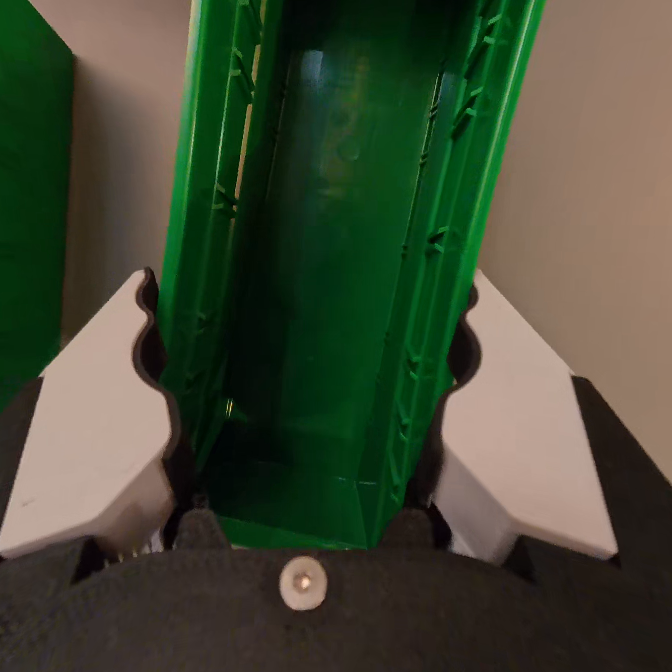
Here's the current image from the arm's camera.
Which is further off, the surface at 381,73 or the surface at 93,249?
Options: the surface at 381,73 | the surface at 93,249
the surface at 93,249
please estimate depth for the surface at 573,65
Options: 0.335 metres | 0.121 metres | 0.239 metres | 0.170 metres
0.239 metres
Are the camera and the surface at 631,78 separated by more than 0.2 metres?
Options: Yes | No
Yes
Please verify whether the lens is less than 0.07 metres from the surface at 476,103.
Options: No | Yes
No
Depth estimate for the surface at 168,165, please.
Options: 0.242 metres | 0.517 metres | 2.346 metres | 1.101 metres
0.242 metres
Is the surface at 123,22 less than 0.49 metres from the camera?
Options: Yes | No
Yes
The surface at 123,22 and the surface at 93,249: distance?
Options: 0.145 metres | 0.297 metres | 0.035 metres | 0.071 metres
0.145 metres
